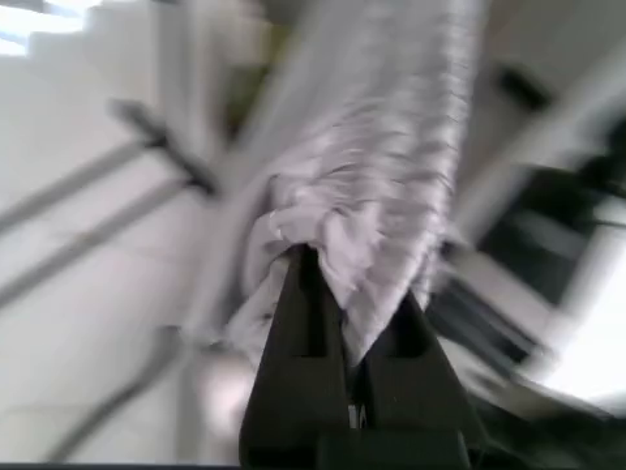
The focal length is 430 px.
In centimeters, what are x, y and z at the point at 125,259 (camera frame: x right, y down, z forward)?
(-41.4, 5.4, 91.9)

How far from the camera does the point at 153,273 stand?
3.024 ft

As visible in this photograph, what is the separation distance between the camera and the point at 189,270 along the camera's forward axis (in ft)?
3.11

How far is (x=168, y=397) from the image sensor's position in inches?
32.44

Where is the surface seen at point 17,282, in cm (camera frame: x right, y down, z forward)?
(-60.3, 9.7, 83.5)

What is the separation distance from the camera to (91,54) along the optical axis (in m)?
1.13

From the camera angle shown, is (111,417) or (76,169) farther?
(76,169)

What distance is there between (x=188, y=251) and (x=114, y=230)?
17.2 cm

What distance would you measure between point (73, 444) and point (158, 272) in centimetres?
36.2

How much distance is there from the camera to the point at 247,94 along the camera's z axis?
709 millimetres

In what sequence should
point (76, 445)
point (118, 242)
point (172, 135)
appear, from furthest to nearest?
point (172, 135) → point (118, 242) → point (76, 445)

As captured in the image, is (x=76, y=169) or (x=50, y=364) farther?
(x=76, y=169)

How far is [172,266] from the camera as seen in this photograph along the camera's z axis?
939 mm

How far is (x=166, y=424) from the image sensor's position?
2.633ft

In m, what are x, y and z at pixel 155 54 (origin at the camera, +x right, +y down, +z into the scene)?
(-0.452, -0.521, 1.197)

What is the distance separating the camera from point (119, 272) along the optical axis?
2.960ft

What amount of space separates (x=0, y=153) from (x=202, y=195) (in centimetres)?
46.9

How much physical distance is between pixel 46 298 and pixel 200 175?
1.416ft

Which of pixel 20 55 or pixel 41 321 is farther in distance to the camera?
pixel 20 55

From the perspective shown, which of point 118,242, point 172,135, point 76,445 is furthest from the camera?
point 172,135

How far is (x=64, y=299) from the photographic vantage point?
2.780 ft

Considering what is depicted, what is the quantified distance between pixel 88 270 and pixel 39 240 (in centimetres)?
12.4
